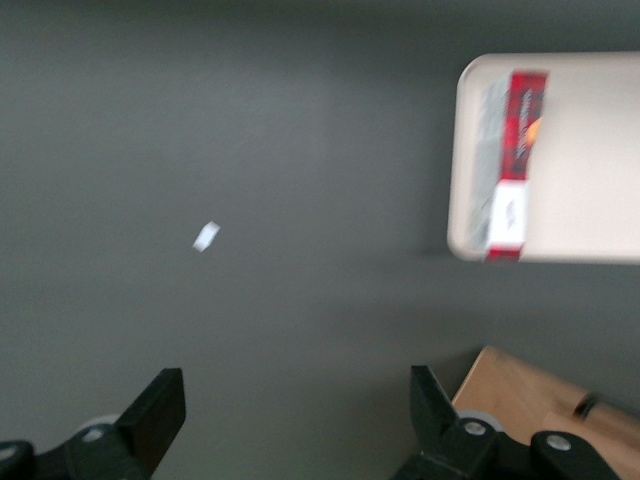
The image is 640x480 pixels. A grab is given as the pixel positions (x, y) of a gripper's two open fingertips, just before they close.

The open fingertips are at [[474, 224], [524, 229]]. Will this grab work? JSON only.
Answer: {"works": false, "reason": "off_balance"}

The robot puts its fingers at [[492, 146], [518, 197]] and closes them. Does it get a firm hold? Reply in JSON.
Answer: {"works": false, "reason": "too_narrow"}

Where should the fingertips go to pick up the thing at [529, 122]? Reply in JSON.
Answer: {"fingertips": [[480, 168], [532, 162]]}

